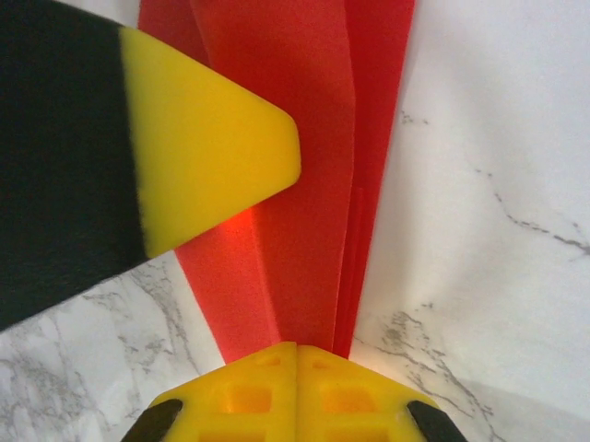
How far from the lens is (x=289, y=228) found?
0.096 metres

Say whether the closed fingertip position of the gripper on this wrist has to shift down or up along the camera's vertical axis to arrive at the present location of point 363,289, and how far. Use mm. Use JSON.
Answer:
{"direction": "up", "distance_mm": 20}

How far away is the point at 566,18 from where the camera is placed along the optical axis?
65mm

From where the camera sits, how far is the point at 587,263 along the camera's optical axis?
0.213 ft

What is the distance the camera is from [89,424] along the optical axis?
0.516 feet

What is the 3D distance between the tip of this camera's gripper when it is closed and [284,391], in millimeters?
27

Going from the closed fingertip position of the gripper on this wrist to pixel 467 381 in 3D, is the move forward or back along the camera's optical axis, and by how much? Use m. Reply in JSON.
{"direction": "back", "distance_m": 0.017}

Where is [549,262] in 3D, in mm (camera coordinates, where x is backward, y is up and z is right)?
(-68, -7, 48)

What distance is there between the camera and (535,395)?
0.231ft

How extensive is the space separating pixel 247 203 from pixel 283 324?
0.043 meters

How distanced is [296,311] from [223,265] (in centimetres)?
2.8

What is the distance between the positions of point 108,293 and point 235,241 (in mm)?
73

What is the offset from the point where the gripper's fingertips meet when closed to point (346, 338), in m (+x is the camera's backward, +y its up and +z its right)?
(0.004, 0.008, 0.012)

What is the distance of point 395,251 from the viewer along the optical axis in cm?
8.3

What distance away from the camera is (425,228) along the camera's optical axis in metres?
0.079

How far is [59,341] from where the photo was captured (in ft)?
0.550

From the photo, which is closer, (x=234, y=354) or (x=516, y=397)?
(x=516, y=397)

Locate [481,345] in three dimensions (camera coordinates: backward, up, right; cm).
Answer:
(-7.5, -2.5, 3.9)

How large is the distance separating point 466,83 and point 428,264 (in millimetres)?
39

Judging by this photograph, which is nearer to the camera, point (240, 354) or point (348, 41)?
point (348, 41)

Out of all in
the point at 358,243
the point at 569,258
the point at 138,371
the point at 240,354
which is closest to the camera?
the point at 569,258

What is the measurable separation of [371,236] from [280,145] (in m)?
0.030

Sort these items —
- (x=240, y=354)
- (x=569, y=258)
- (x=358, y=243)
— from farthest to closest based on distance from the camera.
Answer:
(x=240, y=354) > (x=358, y=243) > (x=569, y=258)

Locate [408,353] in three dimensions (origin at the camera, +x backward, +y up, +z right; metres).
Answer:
(-0.083, -0.030, 0.026)

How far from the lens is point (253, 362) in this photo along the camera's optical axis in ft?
0.259

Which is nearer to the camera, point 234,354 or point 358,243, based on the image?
point 358,243

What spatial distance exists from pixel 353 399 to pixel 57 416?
17.1cm
